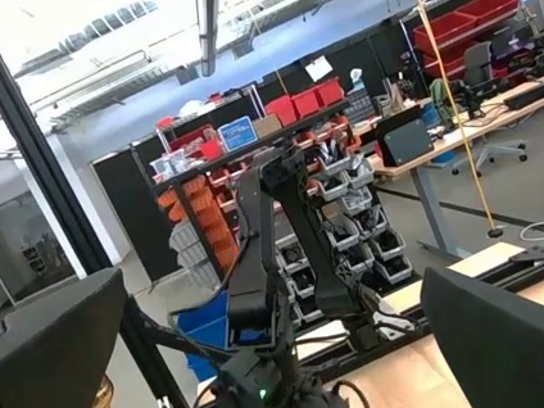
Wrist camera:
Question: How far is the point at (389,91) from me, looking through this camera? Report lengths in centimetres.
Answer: 473.2 cm

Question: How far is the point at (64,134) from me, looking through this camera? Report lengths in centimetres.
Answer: 480.4 cm

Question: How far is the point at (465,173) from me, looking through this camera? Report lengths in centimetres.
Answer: 416.3 cm

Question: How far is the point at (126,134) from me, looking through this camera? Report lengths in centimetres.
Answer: 487.3 cm

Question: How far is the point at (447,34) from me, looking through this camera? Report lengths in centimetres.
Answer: 477.7 cm

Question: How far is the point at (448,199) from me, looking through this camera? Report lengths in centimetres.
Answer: 373.4 cm

